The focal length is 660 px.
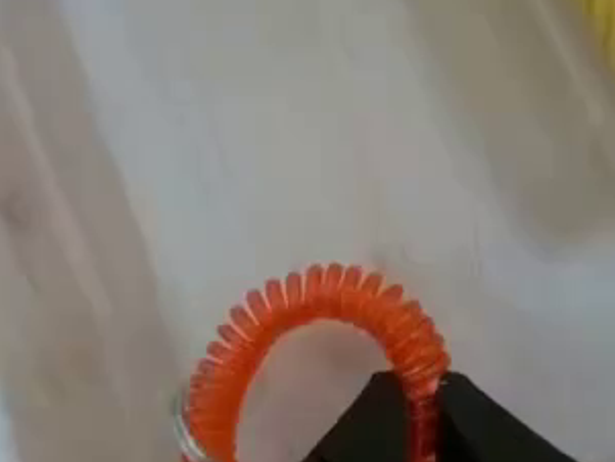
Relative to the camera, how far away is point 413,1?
5.62 inches

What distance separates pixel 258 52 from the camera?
14.6cm

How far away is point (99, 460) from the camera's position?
0.131m

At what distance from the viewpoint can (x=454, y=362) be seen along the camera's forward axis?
0.124 metres

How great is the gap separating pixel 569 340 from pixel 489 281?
0.019 metres

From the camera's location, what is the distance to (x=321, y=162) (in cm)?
13.8

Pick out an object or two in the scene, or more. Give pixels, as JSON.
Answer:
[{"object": "small metal ring", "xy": [201, 452]}]

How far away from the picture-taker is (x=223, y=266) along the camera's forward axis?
13.6 cm

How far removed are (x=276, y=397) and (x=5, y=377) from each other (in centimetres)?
5.7

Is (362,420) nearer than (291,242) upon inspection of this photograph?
Yes

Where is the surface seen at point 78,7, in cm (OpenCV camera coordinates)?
(-5.1, -4.9, 15.6)

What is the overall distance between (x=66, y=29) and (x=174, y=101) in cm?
3.2

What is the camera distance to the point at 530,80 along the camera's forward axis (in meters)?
0.134

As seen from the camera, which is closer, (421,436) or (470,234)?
(421,436)

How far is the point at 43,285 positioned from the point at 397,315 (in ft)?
0.255

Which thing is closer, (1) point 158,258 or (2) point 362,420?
(2) point 362,420

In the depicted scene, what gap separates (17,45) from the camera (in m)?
0.156

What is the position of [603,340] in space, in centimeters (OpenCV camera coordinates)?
(5.6, 2.1, 12.0)
